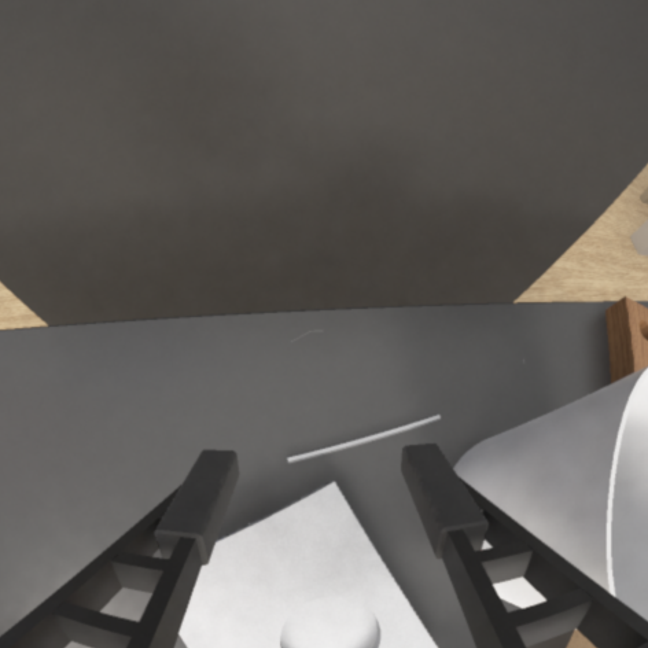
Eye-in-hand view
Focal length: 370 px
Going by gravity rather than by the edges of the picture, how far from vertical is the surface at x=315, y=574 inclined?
90°

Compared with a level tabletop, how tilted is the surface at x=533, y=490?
88°

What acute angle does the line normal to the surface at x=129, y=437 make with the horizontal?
90°

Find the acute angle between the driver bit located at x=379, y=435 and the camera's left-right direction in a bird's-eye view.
16°

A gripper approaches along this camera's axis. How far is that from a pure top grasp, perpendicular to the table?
26°

